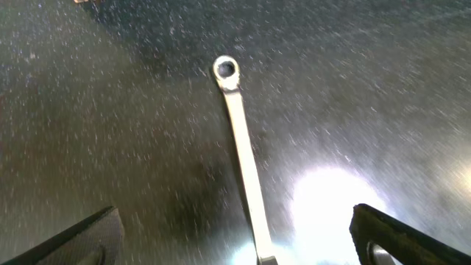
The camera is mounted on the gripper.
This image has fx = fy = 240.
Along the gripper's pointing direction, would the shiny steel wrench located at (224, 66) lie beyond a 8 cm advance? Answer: Yes
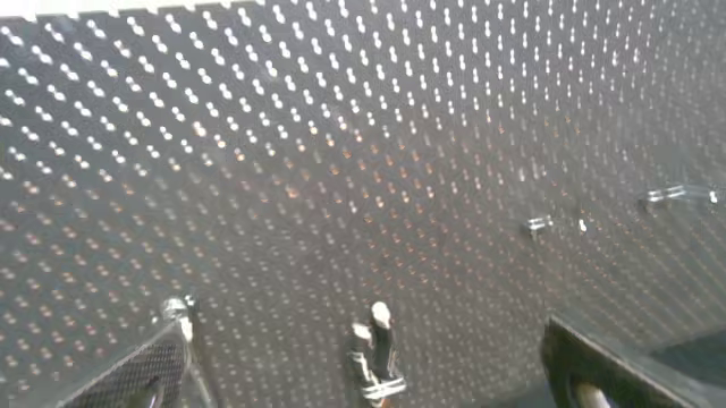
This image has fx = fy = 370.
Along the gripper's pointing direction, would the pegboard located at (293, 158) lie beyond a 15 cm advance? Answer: Yes
